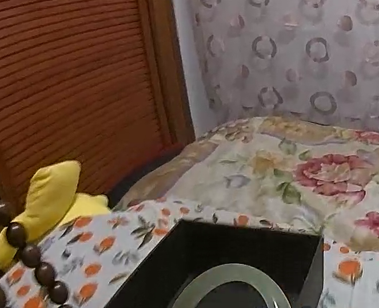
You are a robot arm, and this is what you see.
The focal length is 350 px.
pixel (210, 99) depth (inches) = 94
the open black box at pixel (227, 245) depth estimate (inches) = 11
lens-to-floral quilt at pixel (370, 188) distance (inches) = 35
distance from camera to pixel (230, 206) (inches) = 37
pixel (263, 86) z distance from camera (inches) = 84
